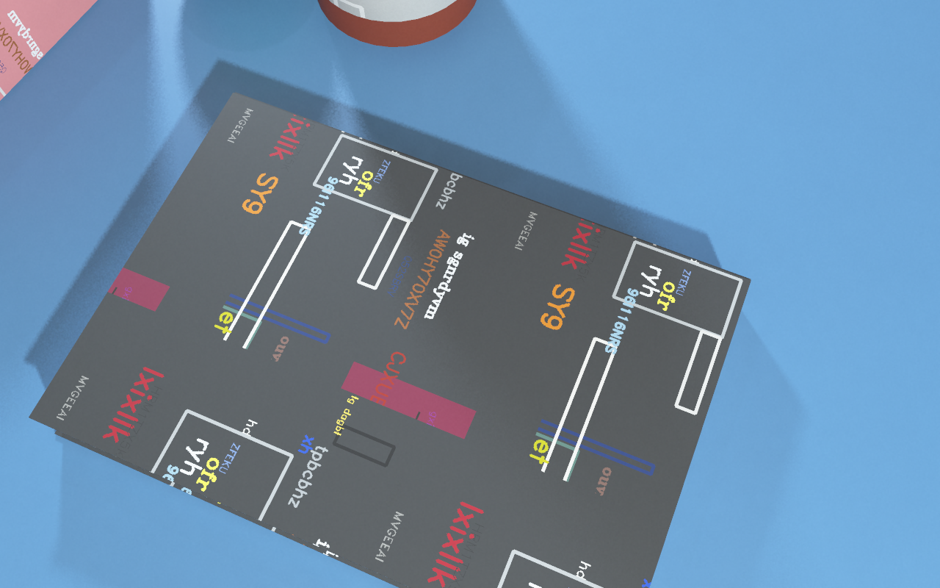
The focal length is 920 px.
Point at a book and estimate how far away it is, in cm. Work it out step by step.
Pixel: (402, 363)
Edges: (122, 269), (687, 474)
Apparent size = sqrt((687 - 122)**2 + (474 - 269)**2) = 601 px
Physical size ~ 19.2 cm
Depth = focal length * physical size / apparent size = 920 * 19.2 / 601 = 29.4 cm
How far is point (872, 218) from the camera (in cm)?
33.4
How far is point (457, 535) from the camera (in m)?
0.271
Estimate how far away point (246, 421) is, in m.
0.285
